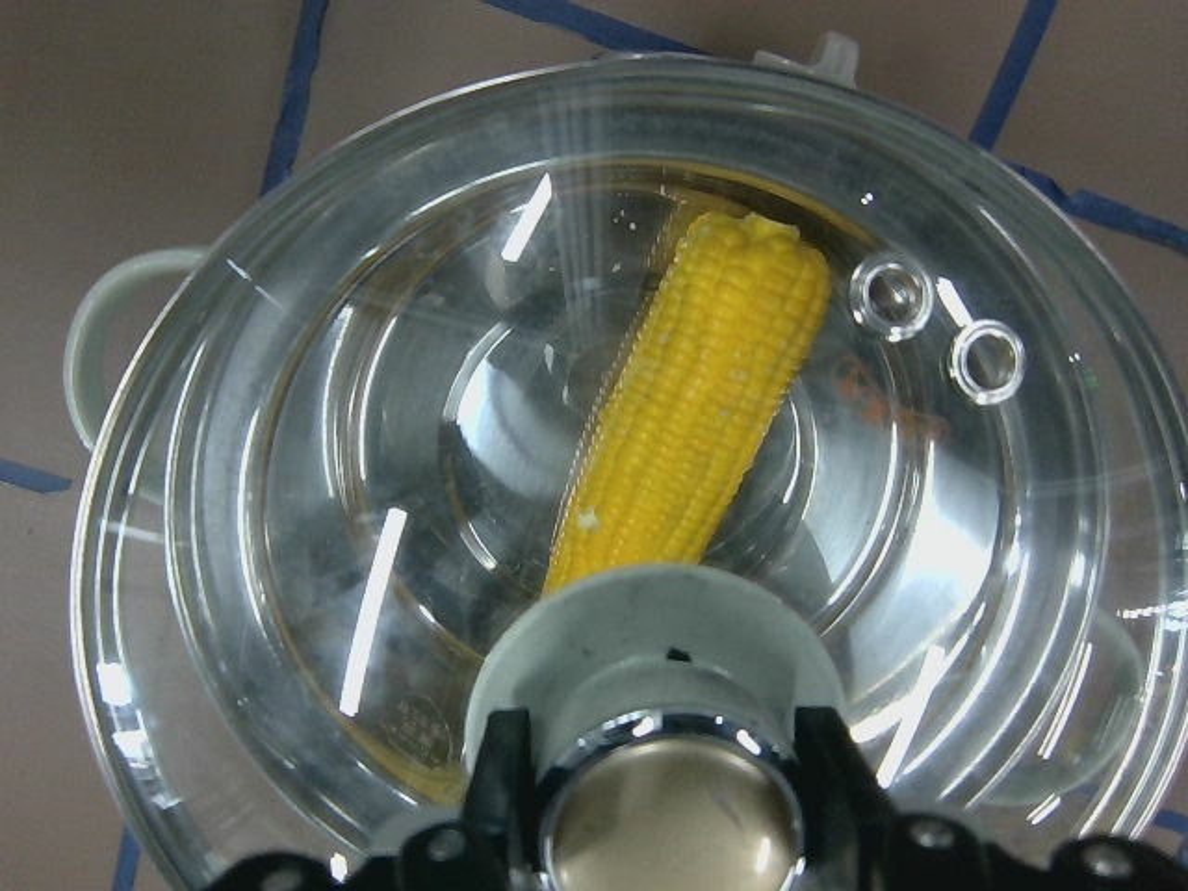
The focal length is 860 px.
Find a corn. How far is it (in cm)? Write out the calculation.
Position in the image: (736, 314)
Edges: (615, 383), (755, 451)
Size in pixels = √((755 - 615)² + (451 - 383)²) = 156 px
Physical size ≈ 4.7 cm
Depth = focal length × physical size / size in pixels = 860 × 4.7 / 156 = 25.9 cm
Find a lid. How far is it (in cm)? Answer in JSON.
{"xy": [340, 440], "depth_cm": 25.0}
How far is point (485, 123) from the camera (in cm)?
18.4
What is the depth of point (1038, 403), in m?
0.209
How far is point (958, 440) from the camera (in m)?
0.246
